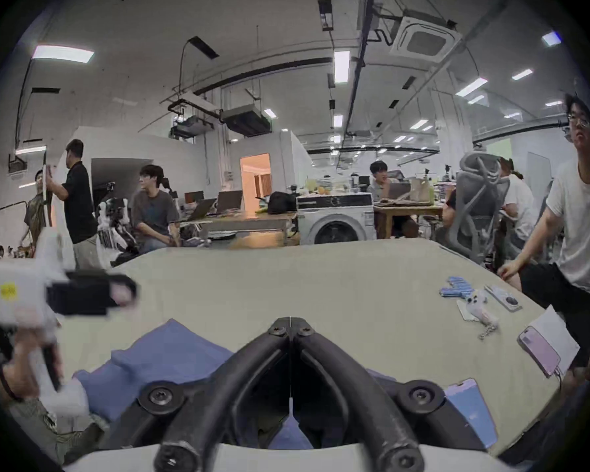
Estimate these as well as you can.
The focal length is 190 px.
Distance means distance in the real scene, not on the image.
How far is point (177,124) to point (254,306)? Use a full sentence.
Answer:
Point (254,306) lies at a distance from point (177,124) of about 641.8 cm.
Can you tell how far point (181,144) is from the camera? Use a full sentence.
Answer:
The distance from the camera to point (181,144) is 490.0 cm.
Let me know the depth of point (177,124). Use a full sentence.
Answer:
From where the picture was taken, point (177,124) is about 441.1 cm away.
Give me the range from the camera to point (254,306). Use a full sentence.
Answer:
Measured from the camera, point (254,306) is 51.9 cm away.
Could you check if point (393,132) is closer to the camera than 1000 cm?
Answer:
yes
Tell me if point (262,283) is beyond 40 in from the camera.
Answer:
no
